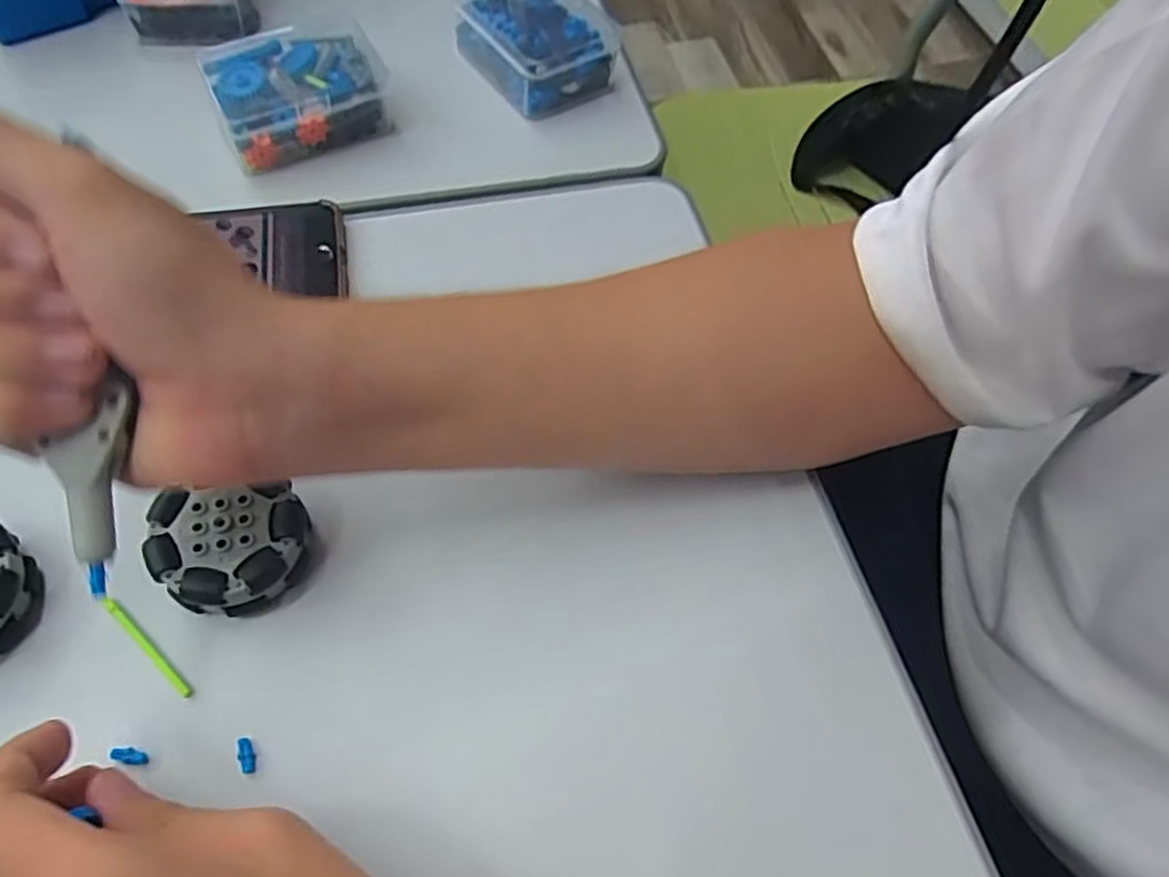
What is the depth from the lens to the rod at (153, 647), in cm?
29.1
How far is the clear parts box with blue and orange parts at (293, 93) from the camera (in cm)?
43.1
